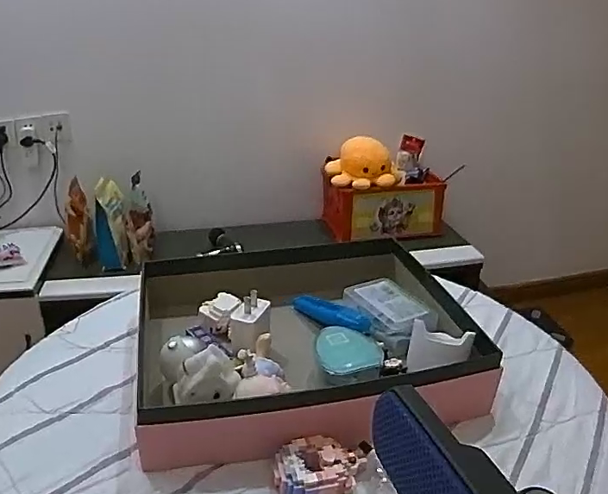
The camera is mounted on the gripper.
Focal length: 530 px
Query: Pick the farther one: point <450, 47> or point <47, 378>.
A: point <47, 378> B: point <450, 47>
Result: B
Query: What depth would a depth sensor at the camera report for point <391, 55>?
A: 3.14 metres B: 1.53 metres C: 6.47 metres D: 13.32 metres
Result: B
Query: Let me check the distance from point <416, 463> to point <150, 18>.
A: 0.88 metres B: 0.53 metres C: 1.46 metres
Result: C
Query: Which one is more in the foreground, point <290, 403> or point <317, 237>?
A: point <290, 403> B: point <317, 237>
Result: A
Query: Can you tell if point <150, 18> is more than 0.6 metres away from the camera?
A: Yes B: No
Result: A
